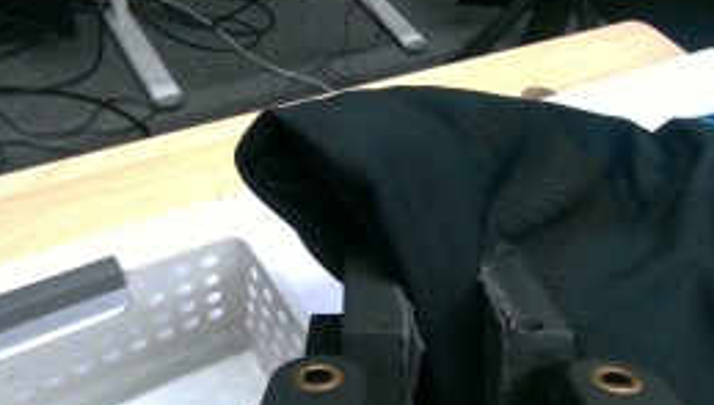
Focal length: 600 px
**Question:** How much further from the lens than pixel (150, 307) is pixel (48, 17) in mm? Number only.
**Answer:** 1085

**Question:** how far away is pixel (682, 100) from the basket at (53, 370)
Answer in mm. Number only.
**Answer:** 606

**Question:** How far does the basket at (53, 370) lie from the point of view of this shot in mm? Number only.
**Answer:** 299

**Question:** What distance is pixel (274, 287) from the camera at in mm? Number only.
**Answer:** 291

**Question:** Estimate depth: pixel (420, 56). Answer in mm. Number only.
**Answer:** 1765

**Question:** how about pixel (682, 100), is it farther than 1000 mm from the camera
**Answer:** no

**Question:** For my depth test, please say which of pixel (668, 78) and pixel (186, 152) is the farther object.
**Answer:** pixel (668, 78)

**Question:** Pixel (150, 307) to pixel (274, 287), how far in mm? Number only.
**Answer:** 70

